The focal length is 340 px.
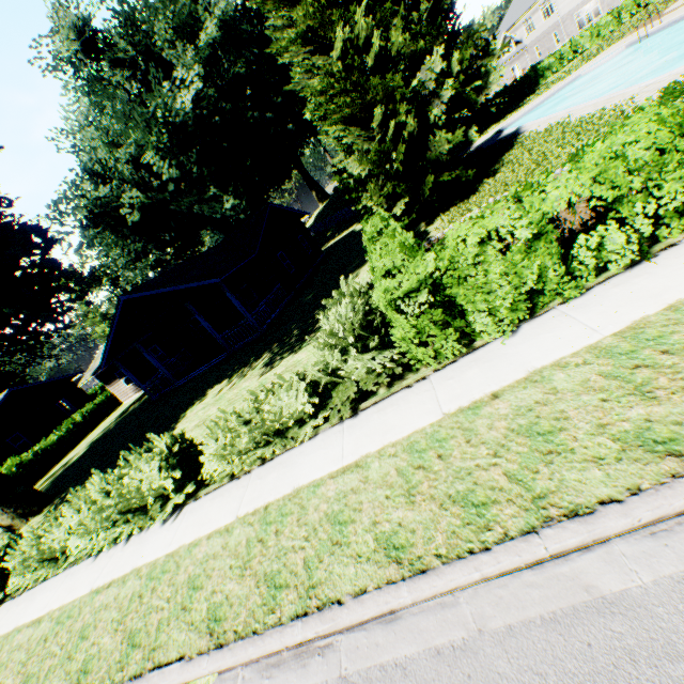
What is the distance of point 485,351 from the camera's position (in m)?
5.51

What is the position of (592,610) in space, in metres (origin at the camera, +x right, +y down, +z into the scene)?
(1.83, 1.96, 2.50)

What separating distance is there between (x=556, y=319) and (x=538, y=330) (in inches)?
12.2

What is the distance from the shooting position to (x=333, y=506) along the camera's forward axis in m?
4.75

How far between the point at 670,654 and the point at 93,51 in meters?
42.2

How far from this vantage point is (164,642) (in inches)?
181

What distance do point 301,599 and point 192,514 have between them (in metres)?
4.07

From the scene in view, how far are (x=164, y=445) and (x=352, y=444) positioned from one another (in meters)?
4.89

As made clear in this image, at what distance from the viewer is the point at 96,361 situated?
29984 millimetres

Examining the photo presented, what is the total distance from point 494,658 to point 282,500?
3629mm

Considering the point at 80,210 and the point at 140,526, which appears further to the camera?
the point at 80,210

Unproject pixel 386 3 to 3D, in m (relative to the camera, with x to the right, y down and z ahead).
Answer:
(3.54, -27.01, 27.31)

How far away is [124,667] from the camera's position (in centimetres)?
468

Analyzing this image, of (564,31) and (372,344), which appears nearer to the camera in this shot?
(372,344)

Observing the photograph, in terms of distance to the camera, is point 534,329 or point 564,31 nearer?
point 534,329

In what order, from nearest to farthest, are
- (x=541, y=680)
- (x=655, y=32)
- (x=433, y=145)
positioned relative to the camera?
1. (x=541, y=680)
2. (x=433, y=145)
3. (x=655, y=32)

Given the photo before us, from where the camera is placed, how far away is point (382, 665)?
3.01 meters

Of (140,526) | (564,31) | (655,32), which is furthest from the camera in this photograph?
(564,31)

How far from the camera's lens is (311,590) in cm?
389

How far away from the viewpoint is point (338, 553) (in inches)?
161

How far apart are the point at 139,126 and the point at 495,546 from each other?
2902cm

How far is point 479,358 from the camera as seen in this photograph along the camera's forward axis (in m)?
5.46

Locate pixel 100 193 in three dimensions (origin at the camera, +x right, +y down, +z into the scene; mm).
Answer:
(-19192, -11787, 27234)
